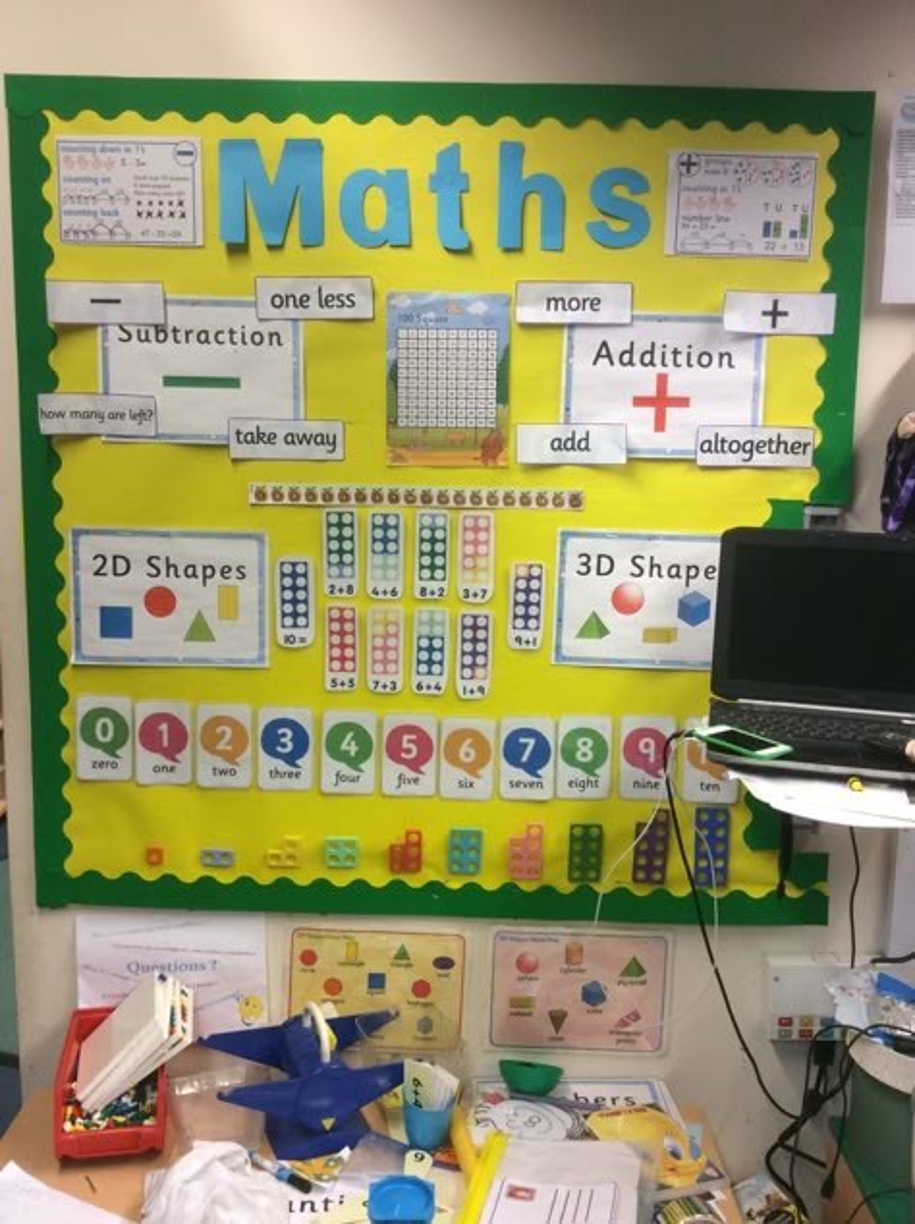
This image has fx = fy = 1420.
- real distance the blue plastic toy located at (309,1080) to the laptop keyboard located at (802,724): 80 cm
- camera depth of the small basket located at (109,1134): 186 cm
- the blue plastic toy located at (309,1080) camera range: 188 cm
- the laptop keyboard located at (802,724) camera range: 180 cm
